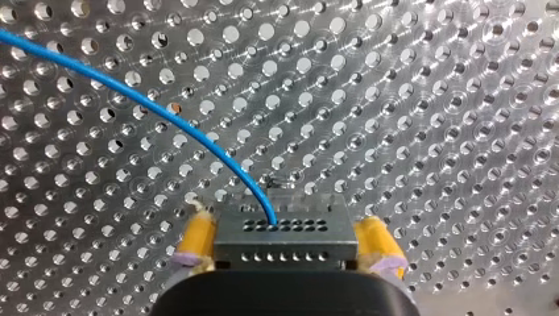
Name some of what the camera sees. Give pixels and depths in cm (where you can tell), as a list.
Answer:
- blue cable [165,113]
- grey connector [286,237]: 11.1 cm

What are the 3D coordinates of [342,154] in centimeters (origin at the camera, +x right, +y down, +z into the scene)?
(3.9, -0.9, 25.5)

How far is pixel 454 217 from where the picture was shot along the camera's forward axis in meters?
0.275

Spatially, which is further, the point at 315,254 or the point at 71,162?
the point at 71,162

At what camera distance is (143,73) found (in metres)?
0.232

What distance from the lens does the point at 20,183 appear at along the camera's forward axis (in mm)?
258

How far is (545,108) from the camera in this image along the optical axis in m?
0.245

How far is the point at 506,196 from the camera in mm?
269

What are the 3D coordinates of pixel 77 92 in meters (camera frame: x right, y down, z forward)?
(-0.121, -0.045, 0.236)

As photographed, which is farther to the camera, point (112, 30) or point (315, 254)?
point (112, 30)

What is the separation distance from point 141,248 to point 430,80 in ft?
0.721

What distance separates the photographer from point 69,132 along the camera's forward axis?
0.810 ft

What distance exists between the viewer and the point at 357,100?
241mm

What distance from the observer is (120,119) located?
243 millimetres

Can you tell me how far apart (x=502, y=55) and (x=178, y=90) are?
0.191 metres

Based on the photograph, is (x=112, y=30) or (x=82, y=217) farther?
(x=82, y=217)

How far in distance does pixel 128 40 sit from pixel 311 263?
0.180 meters

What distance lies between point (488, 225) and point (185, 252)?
0.788 ft
